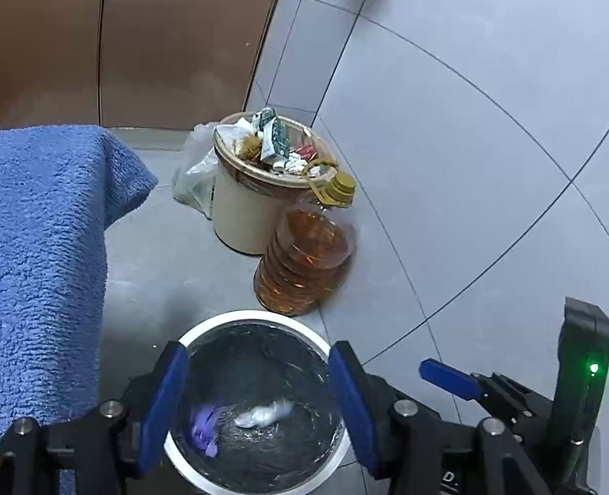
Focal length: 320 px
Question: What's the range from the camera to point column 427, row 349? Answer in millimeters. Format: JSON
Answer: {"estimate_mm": 450}

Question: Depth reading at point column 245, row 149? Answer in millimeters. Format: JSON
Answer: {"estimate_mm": 644}

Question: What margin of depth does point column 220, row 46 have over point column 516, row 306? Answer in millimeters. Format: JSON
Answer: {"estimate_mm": 405}

